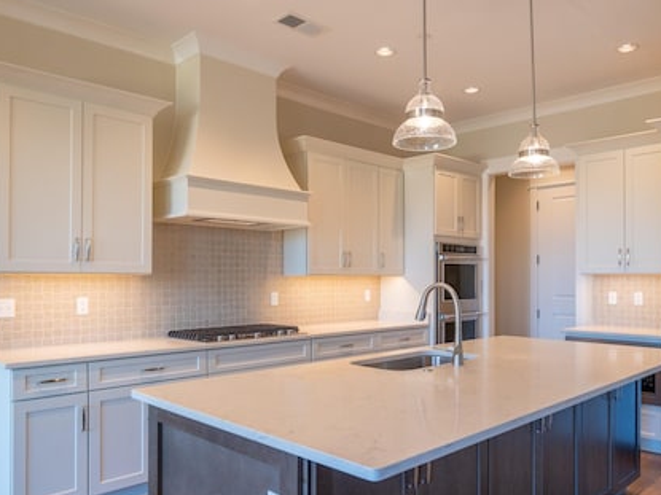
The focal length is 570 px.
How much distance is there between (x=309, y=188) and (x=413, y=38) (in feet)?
4.41

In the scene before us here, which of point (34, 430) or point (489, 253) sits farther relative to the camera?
point (489, 253)

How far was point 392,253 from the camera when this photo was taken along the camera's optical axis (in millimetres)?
5129

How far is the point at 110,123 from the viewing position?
3.41 meters

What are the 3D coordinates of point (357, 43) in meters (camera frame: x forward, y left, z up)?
(3.83, -0.18, 1.35)

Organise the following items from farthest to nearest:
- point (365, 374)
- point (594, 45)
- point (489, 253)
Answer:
1. point (489, 253)
2. point (594, 45)
3. point (365, 374)

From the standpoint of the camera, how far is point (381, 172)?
16.6 feet

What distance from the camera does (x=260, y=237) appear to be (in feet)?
14.7

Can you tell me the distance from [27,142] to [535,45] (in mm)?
3171

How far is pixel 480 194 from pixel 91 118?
3.58 meters

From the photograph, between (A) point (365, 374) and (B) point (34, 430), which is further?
(B) point (34, 430)

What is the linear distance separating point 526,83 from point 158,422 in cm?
386

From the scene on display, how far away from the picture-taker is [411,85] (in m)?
4.62

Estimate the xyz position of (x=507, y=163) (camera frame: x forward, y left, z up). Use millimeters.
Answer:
(5375, -1673, 796)

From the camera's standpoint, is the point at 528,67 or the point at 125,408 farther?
the point at 528,67

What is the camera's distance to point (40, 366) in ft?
9.44

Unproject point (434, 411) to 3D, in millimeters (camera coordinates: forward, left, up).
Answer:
(1757, -323, -511)

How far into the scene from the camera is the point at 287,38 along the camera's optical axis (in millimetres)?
3771

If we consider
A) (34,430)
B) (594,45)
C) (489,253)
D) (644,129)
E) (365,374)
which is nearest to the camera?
(365,374)

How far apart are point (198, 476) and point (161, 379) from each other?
1.50 meters

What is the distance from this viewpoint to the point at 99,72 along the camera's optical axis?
3679mm

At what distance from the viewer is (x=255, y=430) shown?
1.55m

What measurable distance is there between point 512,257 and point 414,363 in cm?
396
